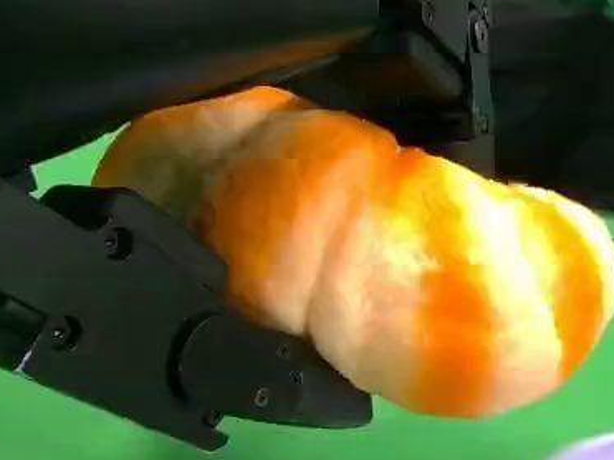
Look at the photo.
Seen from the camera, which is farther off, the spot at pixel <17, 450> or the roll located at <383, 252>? spot at pixel <17, 450>
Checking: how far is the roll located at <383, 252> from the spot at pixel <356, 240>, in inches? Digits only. 0.2
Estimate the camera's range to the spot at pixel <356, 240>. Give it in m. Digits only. 0.107
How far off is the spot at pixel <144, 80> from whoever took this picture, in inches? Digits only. 2.6
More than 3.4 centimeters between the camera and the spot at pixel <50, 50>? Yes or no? yes
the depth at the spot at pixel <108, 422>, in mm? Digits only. 222
